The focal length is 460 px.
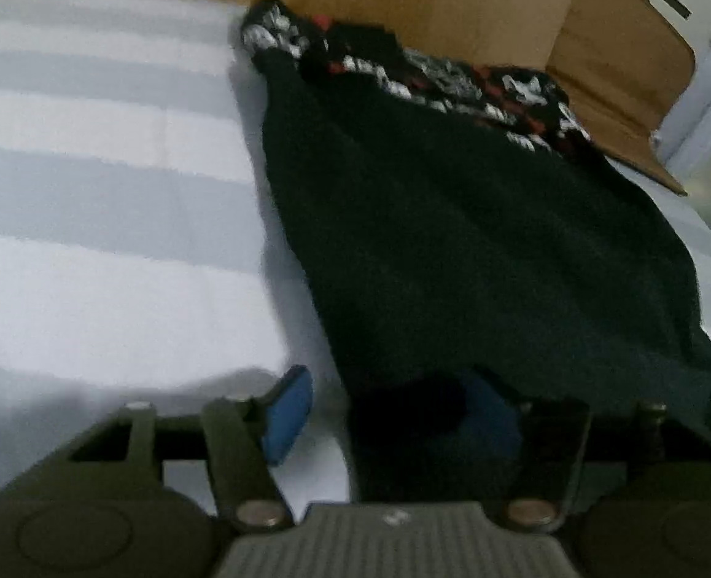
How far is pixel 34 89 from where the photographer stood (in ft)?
0.793

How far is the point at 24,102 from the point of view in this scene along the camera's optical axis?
0.231m

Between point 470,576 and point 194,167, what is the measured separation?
25.6 centimetres

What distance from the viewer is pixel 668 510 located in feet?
0.168

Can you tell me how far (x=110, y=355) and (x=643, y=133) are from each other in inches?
35.53

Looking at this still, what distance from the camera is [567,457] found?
0.240 ft

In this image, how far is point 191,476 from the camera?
0.141 metres

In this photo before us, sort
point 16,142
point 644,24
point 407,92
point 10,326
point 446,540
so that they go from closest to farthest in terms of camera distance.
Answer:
point 446,540 → point 10,326 → point 16,142 → point 407,92 → point 644,24

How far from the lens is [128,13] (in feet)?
1.137

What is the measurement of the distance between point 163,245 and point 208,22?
30.2 cm

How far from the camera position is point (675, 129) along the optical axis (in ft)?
2.376

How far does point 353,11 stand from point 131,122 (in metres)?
0.365

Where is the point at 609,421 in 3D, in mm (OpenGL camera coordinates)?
(55, -30, -87)

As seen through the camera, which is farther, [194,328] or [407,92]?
[407,92]

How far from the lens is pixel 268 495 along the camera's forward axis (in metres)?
0.068

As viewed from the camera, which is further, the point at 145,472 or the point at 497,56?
the point at 497,56

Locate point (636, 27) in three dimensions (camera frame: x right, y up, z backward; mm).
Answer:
(438, 414, -541)

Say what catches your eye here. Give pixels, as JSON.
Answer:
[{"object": "small dark garment", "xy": [477, 228]}]
